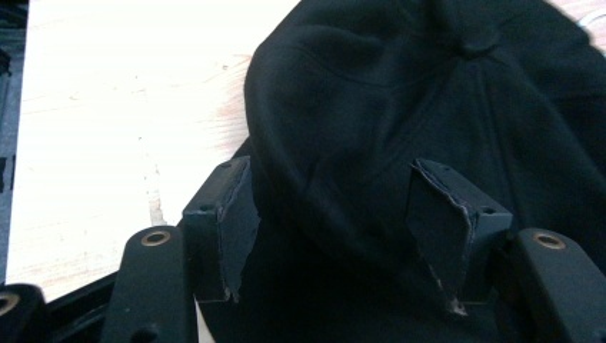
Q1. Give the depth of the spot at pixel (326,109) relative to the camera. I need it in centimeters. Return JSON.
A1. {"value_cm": 20.1}

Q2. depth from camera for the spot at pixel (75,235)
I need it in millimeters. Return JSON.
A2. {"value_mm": 176}

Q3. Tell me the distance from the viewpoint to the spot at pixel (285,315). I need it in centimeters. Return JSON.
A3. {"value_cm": 15.4}

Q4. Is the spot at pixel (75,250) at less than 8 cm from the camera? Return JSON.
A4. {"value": false}

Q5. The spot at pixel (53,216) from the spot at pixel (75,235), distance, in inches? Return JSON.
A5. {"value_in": 0.8}

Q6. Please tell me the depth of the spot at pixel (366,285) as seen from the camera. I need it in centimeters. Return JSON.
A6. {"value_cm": 16.2}

